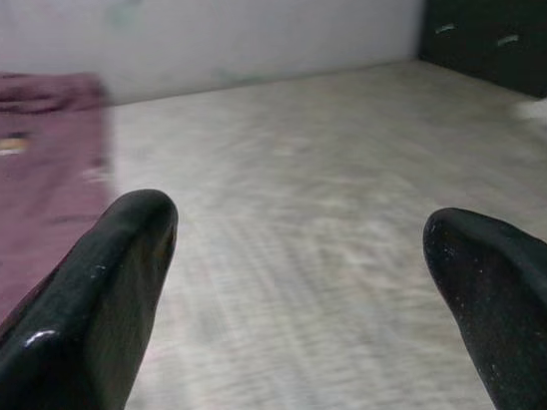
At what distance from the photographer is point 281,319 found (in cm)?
55.9

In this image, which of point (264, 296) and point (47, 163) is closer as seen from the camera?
point (264, 296)

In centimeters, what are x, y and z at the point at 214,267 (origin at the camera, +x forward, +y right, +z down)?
(64.8, -9.4, 10.0)

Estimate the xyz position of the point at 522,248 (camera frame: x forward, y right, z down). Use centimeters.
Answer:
(7.3, 4.5, 0.8)

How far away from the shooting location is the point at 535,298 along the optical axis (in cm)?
6.4

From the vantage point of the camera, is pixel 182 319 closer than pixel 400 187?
Yes

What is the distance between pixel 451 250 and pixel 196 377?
1.520 ft

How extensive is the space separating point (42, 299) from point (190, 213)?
28.32 inches

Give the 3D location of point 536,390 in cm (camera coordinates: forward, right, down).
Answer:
(6.6, 4.3, 3.0)

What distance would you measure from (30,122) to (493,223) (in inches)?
46.88

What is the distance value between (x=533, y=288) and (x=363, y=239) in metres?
0.644

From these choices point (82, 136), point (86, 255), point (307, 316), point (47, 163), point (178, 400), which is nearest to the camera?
point (86, 255)

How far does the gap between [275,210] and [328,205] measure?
0.338 feet

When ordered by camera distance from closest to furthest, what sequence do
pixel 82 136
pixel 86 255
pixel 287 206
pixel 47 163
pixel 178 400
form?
pixel 86 255 < pixel 178 400 < pixel 287 206 < pixel 47 163 < pixel 82 136

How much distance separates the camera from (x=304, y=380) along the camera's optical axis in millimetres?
482

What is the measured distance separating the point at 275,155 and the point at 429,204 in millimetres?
362

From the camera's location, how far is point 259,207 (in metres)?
0.782

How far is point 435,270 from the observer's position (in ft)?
0.329

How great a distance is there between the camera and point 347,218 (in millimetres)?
748

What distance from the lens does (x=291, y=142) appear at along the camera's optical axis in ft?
3.313

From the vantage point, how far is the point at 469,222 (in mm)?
87

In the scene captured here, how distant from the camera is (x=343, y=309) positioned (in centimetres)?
56.9

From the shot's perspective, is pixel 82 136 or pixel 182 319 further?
pixel 82 136
